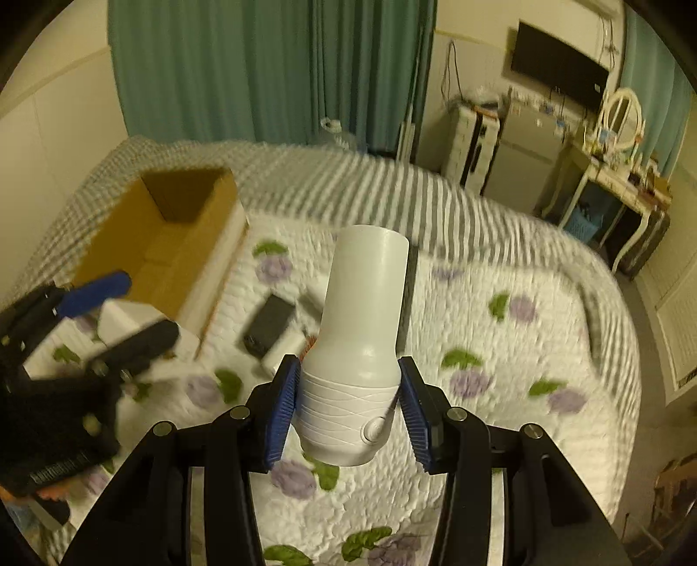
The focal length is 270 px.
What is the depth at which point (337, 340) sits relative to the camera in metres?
0.098

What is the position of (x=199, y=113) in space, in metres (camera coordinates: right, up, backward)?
(-0.744, 0.897, -0.978)

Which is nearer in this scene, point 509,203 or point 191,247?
point 191,247

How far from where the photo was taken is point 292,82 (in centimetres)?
150.5

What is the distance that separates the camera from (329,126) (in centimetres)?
140.4

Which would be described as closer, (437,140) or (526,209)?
(526,209)

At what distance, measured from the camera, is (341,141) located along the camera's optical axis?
1.434 meters

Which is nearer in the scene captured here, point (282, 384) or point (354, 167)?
point (282, 384)

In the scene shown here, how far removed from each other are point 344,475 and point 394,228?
1.043 ft

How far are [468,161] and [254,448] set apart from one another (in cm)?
183.4

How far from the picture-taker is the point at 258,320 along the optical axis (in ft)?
0.945

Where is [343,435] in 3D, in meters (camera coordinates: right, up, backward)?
(-0.001, -0.051, -0.087)

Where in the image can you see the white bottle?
(359, 348)

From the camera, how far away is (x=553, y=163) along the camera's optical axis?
121.0cm

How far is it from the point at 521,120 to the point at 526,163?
0.297 metres

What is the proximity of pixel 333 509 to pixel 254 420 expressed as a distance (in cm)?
21.1

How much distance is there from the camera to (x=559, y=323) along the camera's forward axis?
10.82 inches

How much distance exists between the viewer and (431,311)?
33.3cm
